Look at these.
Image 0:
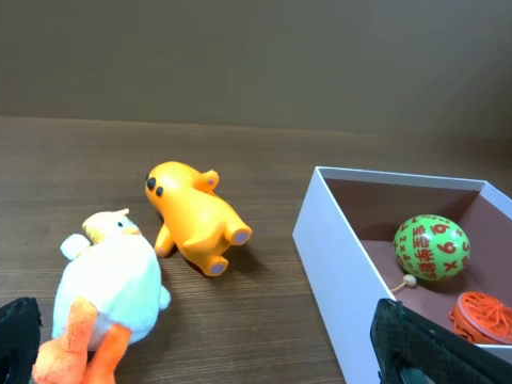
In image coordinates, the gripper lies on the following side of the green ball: left.
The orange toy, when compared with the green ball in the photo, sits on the left.
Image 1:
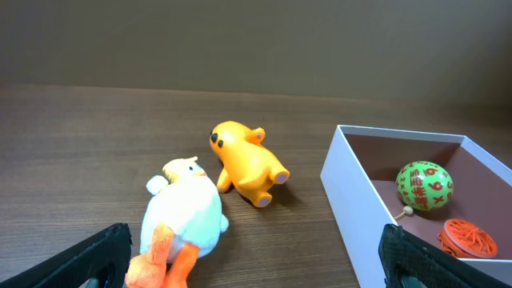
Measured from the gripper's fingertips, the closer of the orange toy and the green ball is the orange toy.
